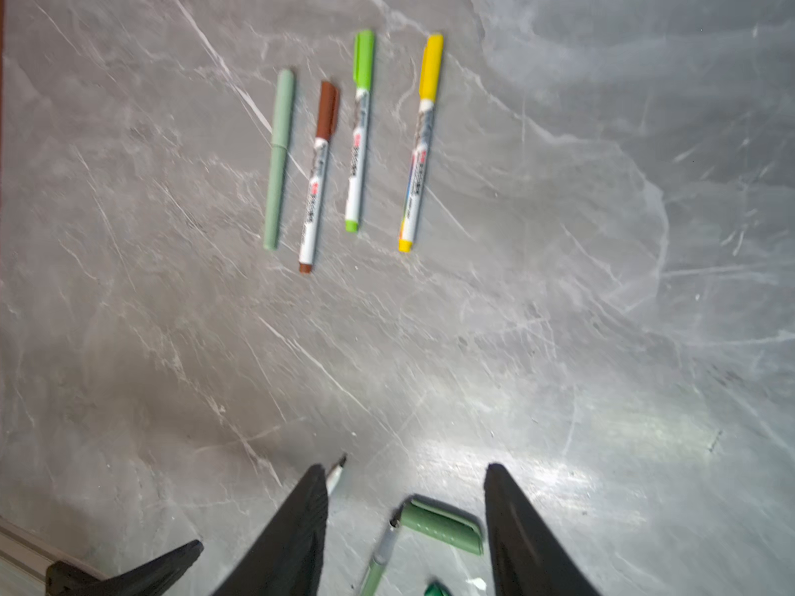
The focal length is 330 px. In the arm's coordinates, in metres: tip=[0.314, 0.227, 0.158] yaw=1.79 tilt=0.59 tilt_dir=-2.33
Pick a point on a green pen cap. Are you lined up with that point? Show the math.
Green pen cap: pixel (364, 38)
Spot straight below the gripper: (480, 374)
Offset right in the image ~ -0.086 m
Offset up in the image ~ 0.232 m
Image right, in the arm's axes = (cos(yaw), sin(yaw)) = (cos(1.79), sin(1.79)) = (-0.217, 0.976)
Image up, in the arm's axes = (-sin(yaw), cos(yaw)) = (-0.976, -0.217)
Move = offset right * image right + offset up * image up = -0.086 * (-0.217, 0.976) + 0.232 * (-0.976, -0.217) = (-0.208, -0.134) m
Target = tip + move = (0.314, 0.227) + (-0.208, -0.134) = (0.106, 0.093) m
Distance to move = sqrt((-0.208)**2 + (-0.134)**2) = 0.247 m
Lined up (within 0.02 m)? 0.247 >= 0.02, so no
